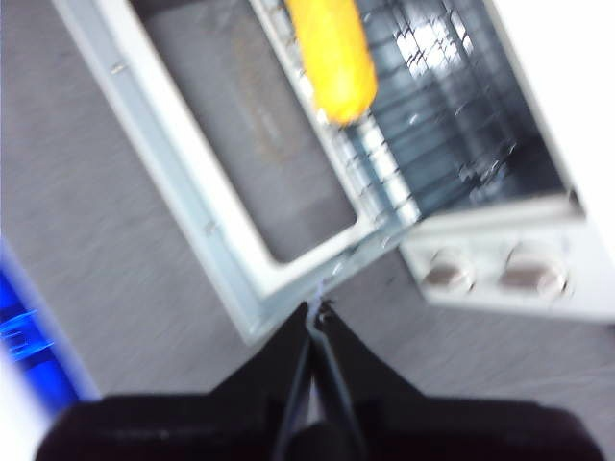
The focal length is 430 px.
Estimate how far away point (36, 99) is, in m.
0.295
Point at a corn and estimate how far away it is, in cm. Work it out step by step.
Position in the image: (338, 64)
Edges: (303, 65), (367, 47)
Apparent size = sqrt((367 - 303)^2 + (65 - 47)^2) = 66 px
Physical size ≈ 4.3 cm
Depth = focal length * physical size / apparent size = 430 * 4.3 / 66 = 28.0 cm
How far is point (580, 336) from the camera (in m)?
0.504
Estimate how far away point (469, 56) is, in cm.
42.5
